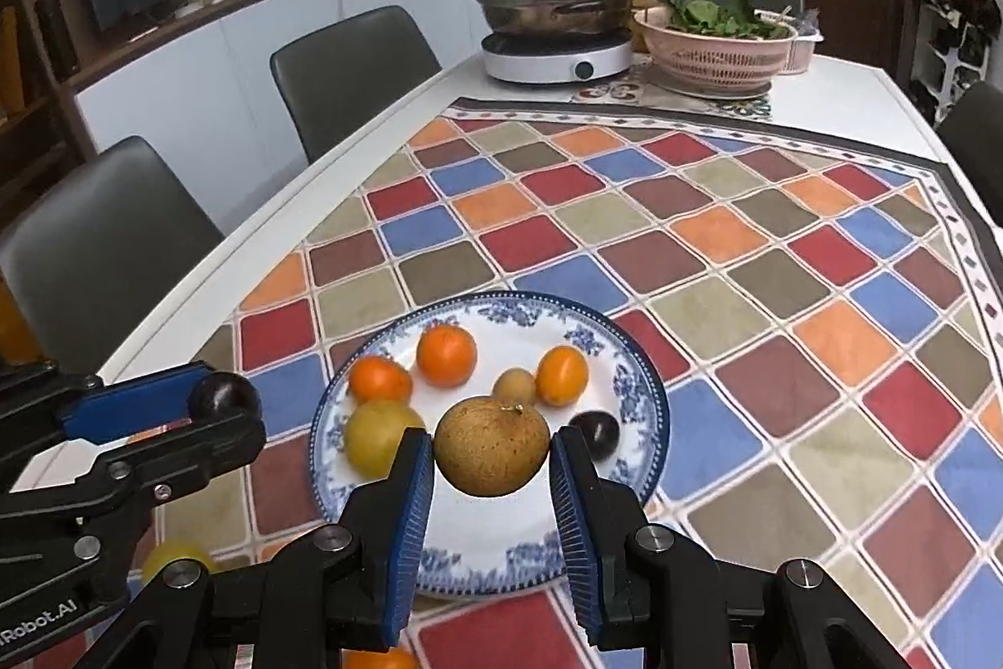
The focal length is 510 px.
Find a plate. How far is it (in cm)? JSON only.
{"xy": [637, 376], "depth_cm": 30.4}
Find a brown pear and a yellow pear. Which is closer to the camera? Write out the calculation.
Brown pear: at (491, 444), depth ≈ 11.4 cm
Yellow pear: at (384, 437), depth ≈ 26.1 cm
Comparison: 11.4 < 26.1
Answer: brown pear
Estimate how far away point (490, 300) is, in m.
0.376
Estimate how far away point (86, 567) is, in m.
0.069
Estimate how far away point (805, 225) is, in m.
0.409
